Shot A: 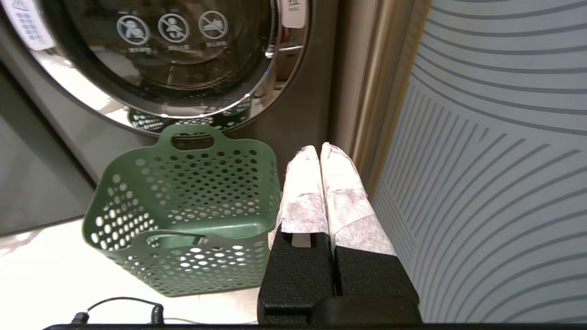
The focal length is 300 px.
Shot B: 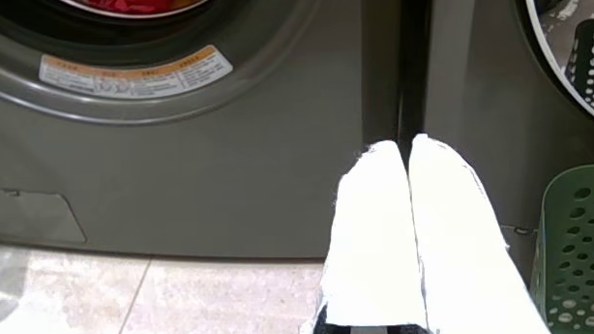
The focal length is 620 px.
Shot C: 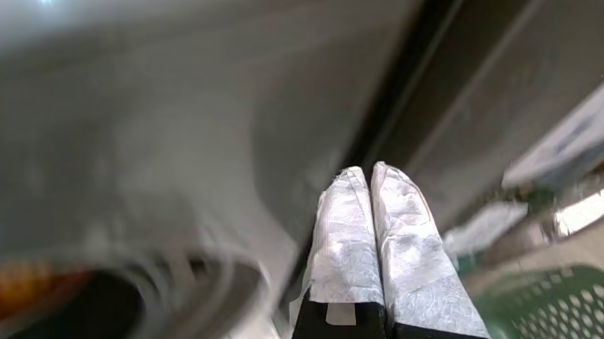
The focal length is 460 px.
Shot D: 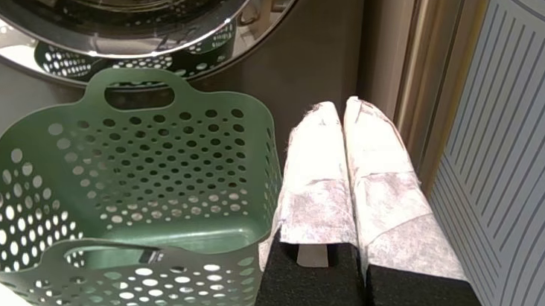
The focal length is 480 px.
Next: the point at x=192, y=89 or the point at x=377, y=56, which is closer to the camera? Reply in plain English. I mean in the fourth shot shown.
The closer one is the point at x=192, y=89.

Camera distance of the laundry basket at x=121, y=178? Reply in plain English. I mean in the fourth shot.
It's about 82.0 centimetres away.

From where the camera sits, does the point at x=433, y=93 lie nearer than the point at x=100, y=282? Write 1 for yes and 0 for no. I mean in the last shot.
1

